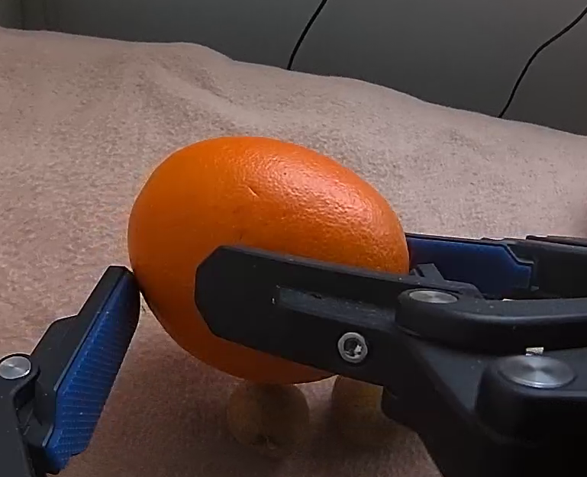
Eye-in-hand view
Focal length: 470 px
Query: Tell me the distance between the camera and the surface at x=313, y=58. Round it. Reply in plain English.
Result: Its depth is about 16in.
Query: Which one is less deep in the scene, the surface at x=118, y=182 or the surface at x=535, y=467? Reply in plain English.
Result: The surface at x=535, y=467 is the nearer one.
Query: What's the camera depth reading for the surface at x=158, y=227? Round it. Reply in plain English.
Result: 4in from the camera.
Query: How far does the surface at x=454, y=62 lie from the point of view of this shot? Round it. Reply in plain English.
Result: Looks like 16in.
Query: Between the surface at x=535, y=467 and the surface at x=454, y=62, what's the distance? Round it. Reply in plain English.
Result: It's about 17in.
